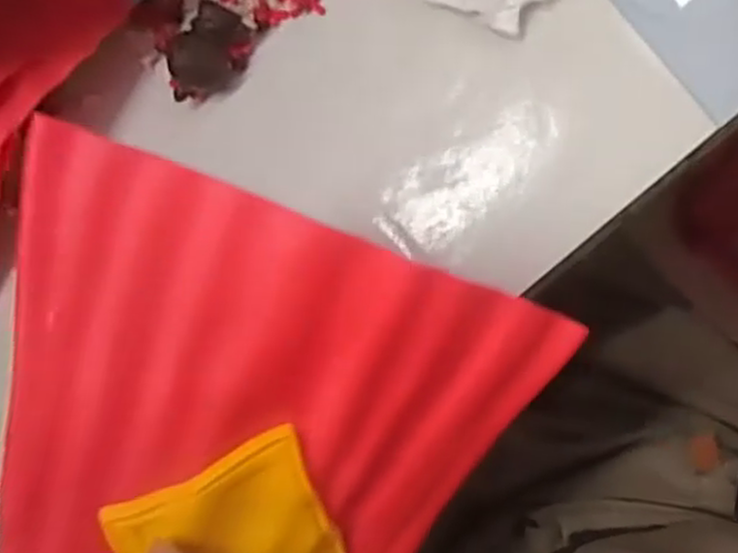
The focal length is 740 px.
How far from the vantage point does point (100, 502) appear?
26.4 centimetres

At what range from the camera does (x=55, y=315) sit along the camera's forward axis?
24.1cm

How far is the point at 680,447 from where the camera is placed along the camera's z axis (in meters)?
0.417

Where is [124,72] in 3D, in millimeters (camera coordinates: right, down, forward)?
(-105, -90, 371)

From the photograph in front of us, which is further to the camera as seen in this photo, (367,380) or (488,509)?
(488,509)

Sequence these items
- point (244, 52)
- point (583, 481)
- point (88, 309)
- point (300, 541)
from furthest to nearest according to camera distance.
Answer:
1. point (583, 481)
2. point (244, 52)
3. point (300, 541)
4. point (88, 309)

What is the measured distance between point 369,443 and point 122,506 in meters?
0.084

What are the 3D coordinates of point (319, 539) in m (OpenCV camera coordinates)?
(-0.018, 0.102, 0.282)

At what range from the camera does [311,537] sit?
0.280 meters

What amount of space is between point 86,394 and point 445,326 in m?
0.115

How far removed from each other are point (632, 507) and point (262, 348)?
0.252 metres

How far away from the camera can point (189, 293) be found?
24.4 centimetres

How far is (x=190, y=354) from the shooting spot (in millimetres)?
246

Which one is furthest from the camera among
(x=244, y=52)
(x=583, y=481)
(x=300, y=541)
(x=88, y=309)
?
(x=583, y=481)

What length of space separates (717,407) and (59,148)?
1.193 ft

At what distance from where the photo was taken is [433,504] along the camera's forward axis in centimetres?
29.5

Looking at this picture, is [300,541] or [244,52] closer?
[300,541]

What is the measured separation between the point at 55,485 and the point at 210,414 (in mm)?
52

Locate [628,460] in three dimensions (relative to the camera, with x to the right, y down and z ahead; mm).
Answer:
(160, 114, 426)

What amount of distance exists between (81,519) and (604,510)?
26.4 cm

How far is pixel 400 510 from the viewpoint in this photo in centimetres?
29.2

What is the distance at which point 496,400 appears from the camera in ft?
0.929
